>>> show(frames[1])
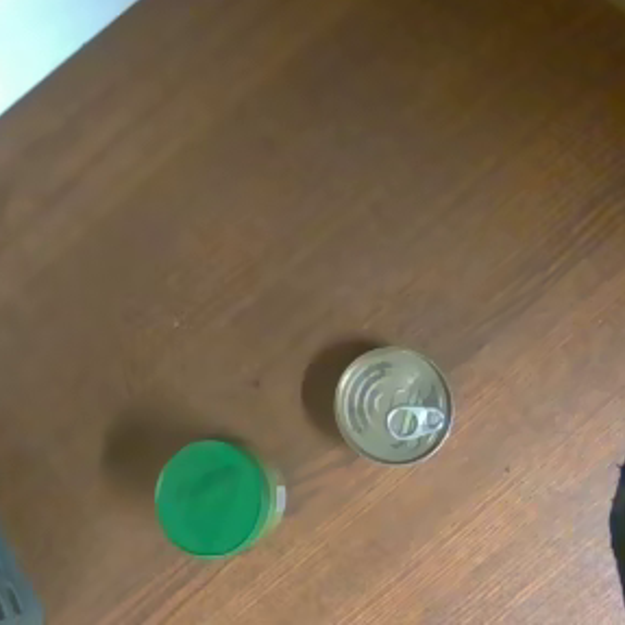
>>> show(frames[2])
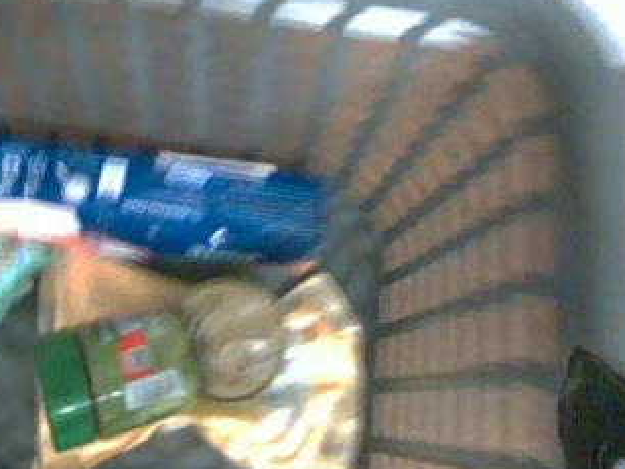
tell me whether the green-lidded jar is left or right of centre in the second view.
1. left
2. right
1
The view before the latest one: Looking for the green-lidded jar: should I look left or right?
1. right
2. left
2
